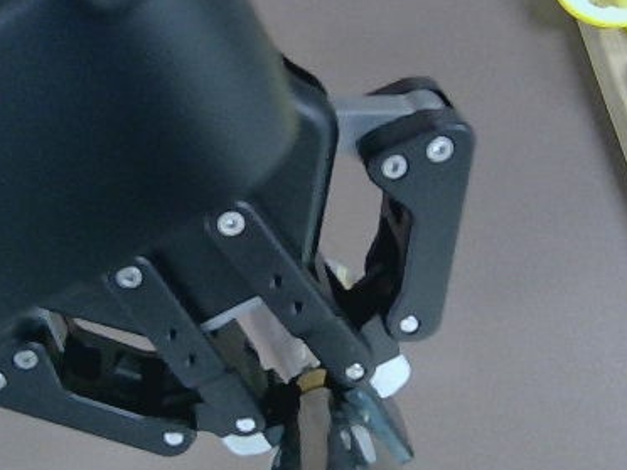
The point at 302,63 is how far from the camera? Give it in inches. Roughly 14.2 in
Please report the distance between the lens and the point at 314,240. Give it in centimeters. Roughly 16.9 cm
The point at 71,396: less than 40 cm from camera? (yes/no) Yes
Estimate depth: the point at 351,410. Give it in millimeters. Roughly 185 mm
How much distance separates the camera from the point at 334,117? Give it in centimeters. Roughly 16.1 cm
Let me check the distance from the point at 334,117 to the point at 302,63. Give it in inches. Roughly 8.2 in
